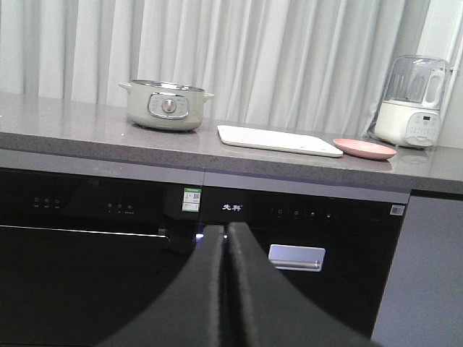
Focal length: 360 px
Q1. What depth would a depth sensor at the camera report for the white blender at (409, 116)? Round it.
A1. 140 centimeters

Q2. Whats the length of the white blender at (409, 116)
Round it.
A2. 36 centimeters

